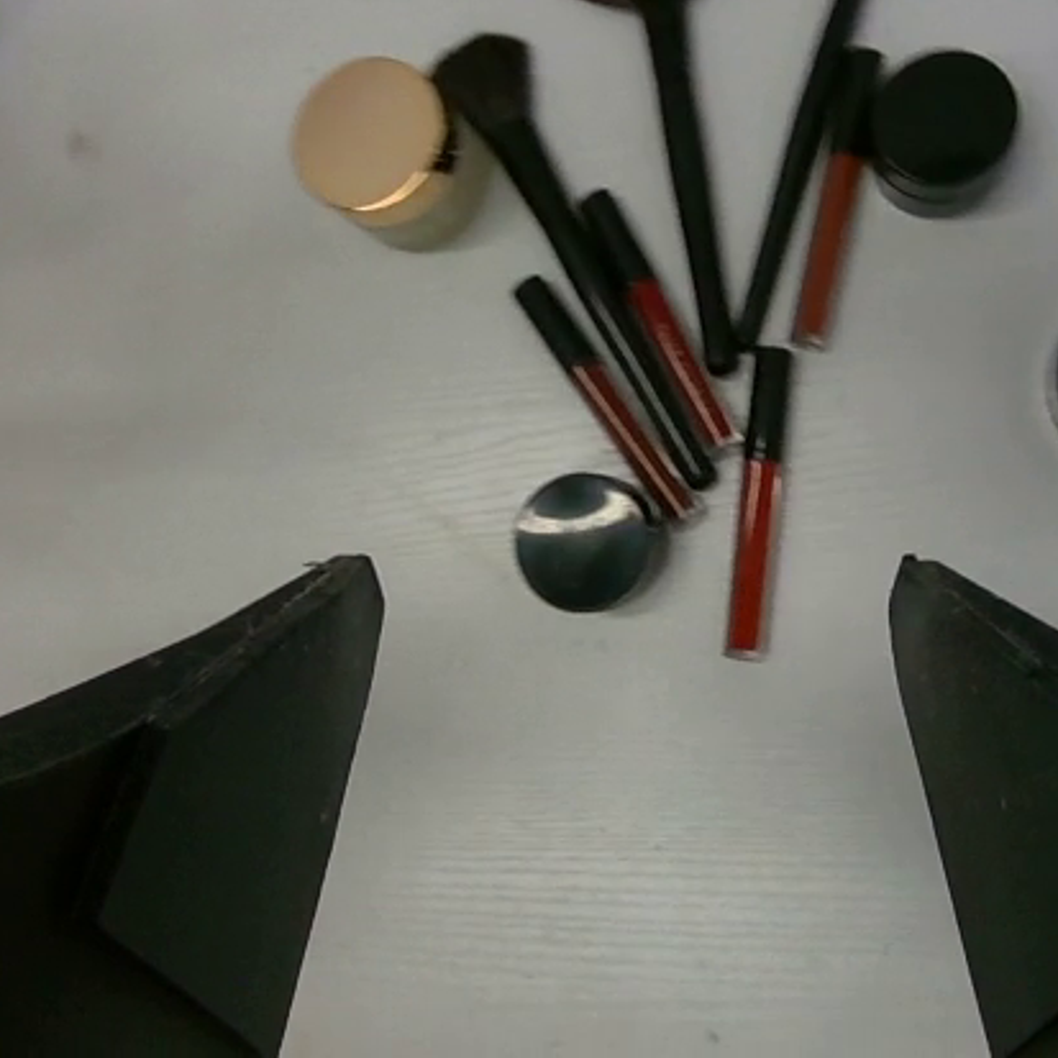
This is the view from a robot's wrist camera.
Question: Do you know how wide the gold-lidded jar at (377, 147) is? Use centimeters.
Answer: 6.8 centimeters

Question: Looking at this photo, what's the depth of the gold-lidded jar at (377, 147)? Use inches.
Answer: 13.4 inches

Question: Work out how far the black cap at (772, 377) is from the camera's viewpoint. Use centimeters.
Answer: 33.6 centimeters

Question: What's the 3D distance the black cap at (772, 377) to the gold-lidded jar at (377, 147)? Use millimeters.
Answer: 154 millimeters

